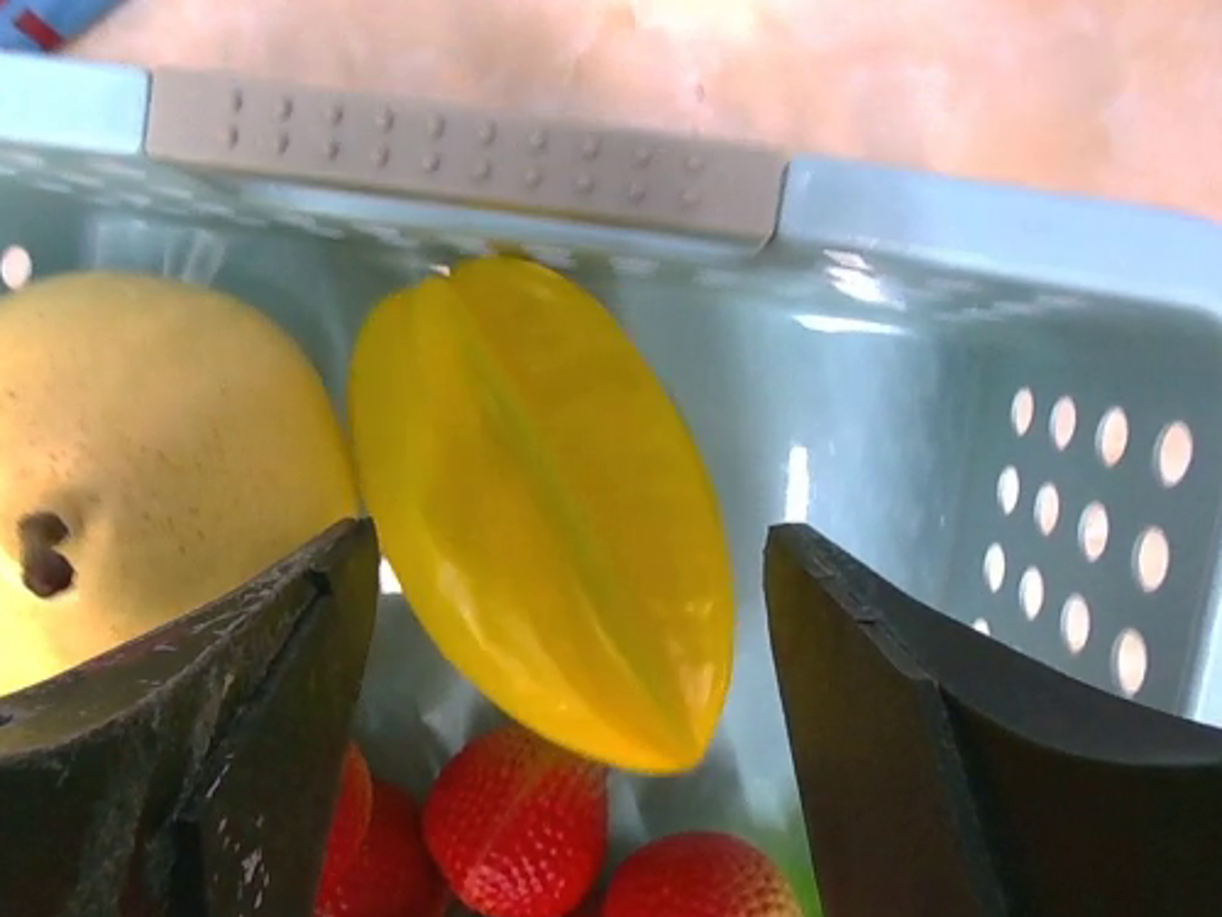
### What would a ruler say the yellow ridged fruit at 551,434 is, lengthwise?
[a] 8.5cm
[b] 5.1cm
[c] 1.8cm
[d] 3.0cm
[a]

### will need to grip the yellow ridged fruit at 551,434, how wide is it
[a] 15.6cm
[b] 5.1cm
[c] 27.3cm
[d] 8.9cm
[b]

### Compare the depth of the yellow ridged fruit at 551,434 and the red berries. Which is farther?
[a] the red berries
[b] the yellow ridged fruit
[a]

### What's the depth of the round yellow fruit at 86,465 in this frame?
[a] 5.0cm
[b] 8.2cm
[c] 13.5cm
[d] 22.1cm
[c]

